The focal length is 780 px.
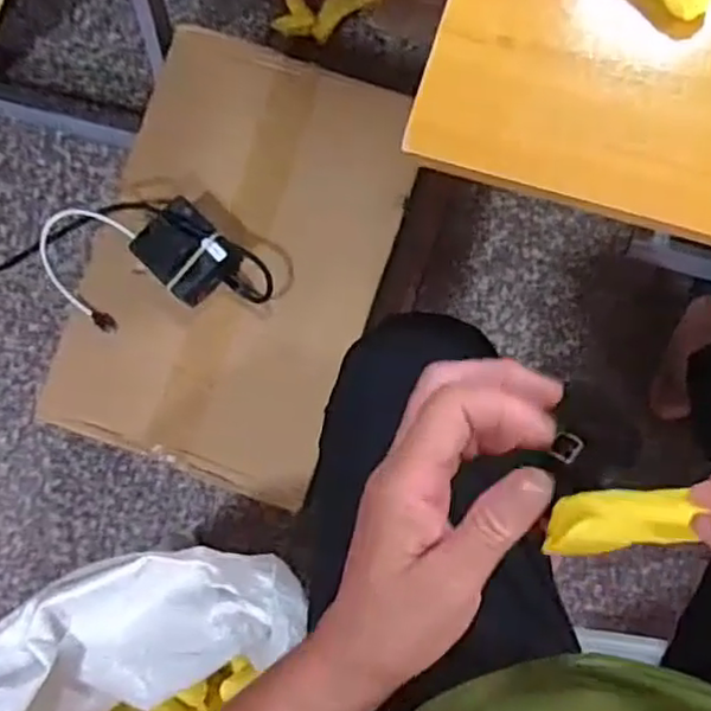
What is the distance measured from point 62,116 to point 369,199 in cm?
49.5

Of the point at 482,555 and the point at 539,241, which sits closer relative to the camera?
the point at 482,555

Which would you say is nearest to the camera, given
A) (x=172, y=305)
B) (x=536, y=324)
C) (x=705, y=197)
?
(x=705, y=197)

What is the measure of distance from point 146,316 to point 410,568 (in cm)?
56.7

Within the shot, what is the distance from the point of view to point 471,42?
0.439 metres

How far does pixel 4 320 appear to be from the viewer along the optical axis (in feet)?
3.387

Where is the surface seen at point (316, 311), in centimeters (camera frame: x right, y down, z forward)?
(-3.3, -4.0, 76.5)

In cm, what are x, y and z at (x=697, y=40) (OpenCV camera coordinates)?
(18.8, -17.0, 42.5)

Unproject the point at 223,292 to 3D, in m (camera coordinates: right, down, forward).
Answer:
(-0.122, -0.058, 0.777)

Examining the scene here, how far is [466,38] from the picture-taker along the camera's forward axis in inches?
17.32

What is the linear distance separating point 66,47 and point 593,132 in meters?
0.864

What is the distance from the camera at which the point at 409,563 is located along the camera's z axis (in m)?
0.272

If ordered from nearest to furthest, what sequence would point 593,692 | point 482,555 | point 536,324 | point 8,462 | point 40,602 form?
point 482,555
point 593,692
point 40,602
point 536,324
point 8,462

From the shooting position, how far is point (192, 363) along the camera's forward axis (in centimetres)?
78.4

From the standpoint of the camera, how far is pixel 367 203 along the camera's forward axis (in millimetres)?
789

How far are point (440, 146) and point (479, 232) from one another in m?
0.514

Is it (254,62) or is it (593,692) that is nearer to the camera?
(593,692)

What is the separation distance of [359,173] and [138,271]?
0.232 m

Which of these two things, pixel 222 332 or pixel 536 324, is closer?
pixel 222 332

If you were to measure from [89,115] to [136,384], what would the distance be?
46.2 cm

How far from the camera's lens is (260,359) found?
77.6 centimetres

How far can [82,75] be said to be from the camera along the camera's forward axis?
108.8 centimetres

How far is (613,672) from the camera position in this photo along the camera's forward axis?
1.282 ft
